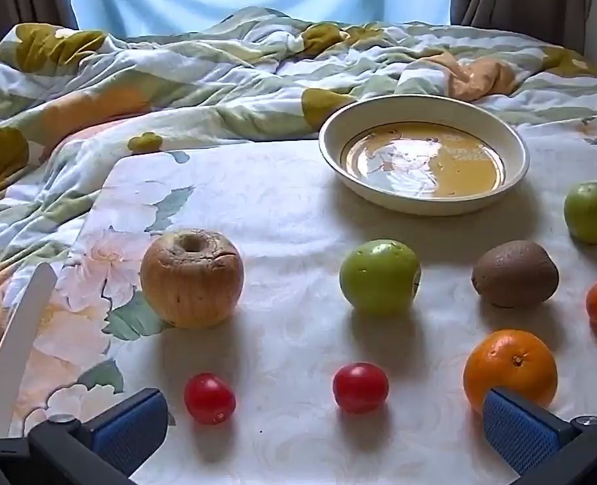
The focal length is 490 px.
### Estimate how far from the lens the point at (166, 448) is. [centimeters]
27.3 centimeters

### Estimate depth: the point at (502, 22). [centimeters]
140.6 centimeters

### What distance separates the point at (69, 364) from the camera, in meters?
0.323 meters

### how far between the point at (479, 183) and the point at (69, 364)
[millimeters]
380 millimeters

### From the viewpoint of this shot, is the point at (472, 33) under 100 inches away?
Yes

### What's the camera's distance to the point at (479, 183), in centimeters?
43.2 centimeters

